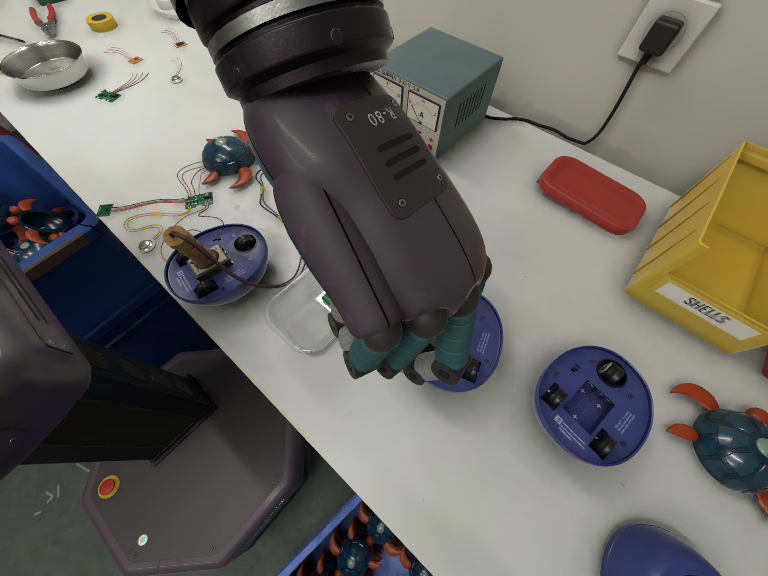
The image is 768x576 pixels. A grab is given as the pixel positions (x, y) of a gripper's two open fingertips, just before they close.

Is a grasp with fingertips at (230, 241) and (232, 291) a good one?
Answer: No

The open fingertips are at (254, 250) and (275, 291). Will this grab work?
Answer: No

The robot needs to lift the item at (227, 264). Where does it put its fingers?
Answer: [[161, 261], [199, 226]]

